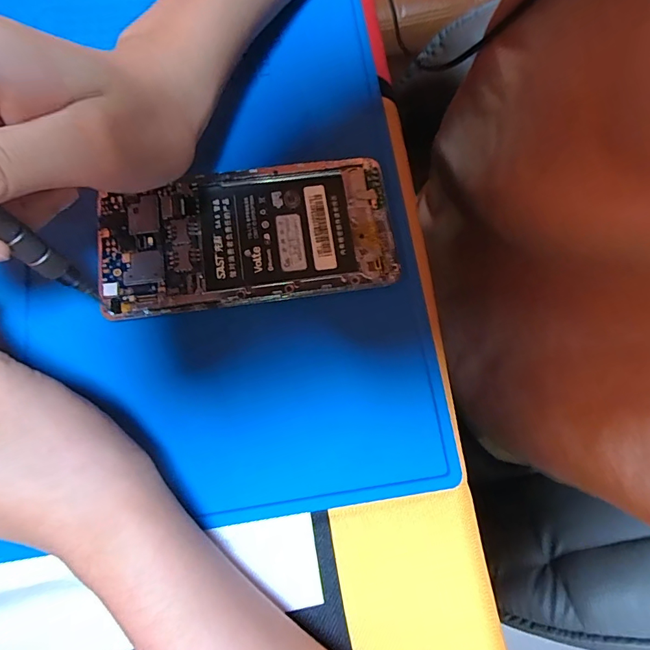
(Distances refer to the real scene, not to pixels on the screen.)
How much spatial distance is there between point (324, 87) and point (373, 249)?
0.106 m

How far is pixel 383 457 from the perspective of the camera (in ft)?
0.620

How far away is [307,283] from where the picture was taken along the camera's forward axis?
7.88 inches

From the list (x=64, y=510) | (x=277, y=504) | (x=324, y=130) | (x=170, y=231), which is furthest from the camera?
(x=324, y=130)

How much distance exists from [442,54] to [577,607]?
0.628 meters

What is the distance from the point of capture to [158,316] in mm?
196

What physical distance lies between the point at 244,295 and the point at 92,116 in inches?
3.66

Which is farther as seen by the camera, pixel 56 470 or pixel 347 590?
pixel 347 590

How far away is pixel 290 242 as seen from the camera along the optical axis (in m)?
0.207

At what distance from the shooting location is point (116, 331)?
19.3 centimetres

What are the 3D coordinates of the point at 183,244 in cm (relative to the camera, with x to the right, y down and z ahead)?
(-6.8, -3.8, 19.9)

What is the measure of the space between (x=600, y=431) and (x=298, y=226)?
0.178 metres

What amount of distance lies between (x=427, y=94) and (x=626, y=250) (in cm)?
45.1

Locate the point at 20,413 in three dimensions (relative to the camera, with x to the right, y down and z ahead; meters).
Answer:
(-0.100, 0.029, 0.138)

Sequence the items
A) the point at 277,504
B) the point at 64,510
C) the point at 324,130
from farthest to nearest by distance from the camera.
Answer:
1. the point at 324,130
2. the point at 277,504
3. the point at 64,510

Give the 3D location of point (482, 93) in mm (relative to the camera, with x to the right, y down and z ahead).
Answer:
(130, -191, 345)

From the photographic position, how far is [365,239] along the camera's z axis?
0.682ft

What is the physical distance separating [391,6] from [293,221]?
0.626m

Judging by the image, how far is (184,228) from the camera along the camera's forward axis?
20.2 cm

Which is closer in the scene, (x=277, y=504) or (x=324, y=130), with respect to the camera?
(x=277, y=504)

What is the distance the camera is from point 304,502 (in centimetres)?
18.0

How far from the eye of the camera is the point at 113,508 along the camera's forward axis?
0.134m

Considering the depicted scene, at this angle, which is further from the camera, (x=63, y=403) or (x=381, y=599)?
(x=381, y=599)
